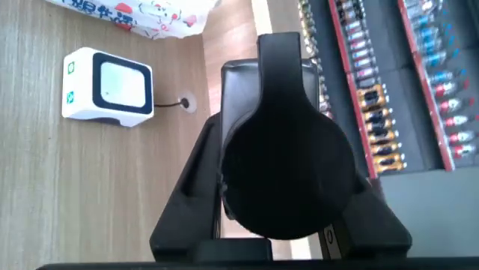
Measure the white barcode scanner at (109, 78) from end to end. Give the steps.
Actual size ≈ 9.6 cm
Edge pixels: (104, 118), (113, 55)
Size in pixels = √((113 − 104)² + (118 − 55)²) = 64 px
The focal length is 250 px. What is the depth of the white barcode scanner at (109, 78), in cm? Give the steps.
Distance from the camera = focal length × actual size / size in pixels = 250 × 9.6 / 64 = 37.5 cm
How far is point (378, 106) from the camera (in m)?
1.464
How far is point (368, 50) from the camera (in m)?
1.499
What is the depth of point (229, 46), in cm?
62.8
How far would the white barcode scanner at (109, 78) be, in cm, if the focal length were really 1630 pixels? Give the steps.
Distance from the camera = focal length × actual size / size in pixels = 1630 × 9.6 / 64 = 244.5 cm
